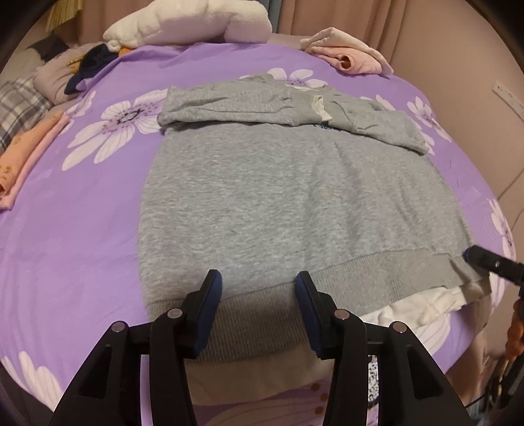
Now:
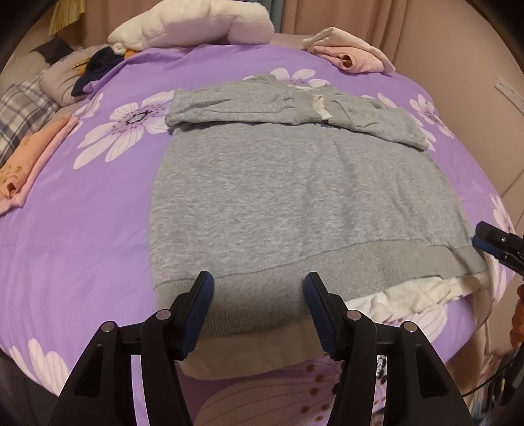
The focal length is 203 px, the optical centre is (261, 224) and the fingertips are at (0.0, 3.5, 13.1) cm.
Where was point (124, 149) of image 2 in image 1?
[114, 149]
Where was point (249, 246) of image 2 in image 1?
[247, 261]
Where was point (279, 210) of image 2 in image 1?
[280, 219]
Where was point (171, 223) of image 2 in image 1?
[162, 234]
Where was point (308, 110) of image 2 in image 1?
[307, 111]
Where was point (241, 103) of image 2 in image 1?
[237, 102]
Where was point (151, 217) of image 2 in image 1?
[140, 225]
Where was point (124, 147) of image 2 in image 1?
[114, 148]
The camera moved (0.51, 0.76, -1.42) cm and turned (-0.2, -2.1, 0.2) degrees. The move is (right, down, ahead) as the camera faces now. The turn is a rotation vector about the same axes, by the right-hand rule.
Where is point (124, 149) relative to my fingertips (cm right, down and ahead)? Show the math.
Match in image 1: (114, 149)
Lens distortion: too large to triangulate
Depth: about 21.8 cm
Right of the camera: about -18.8 cm
Down from the camera: about -10.4 cm
From the fingertips = (right, down, depth) - fingertips = (-18.8, -10.4, 21.8) - (0.0, 3.5, 13.1) = (-18.8, -13.9, 8.7) cm
Would closing now pinch that exact spot? no
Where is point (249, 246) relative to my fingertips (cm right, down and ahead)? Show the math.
Match in image 1: (247, 261)
Lens distortion: too large to triangulate
Depth: about 14.5 cm
Right of the camera = (x - centre x) * depth / focal length = (249 - 261) * 14.5 / 203 = -0.9 cm
Down from the camera = (y - centre y) * depth / focal length = (246 - 224) * 14.5 / 203 = 1.6 cm
From the fingertips = (right, down, depth) - fingertips = (-0.9, 1.6, 14.5) - (0.0, 3.5, 13.1) = (-0.9, -1.9, 1.4) cm
Would closing now pinch that exact spot? no
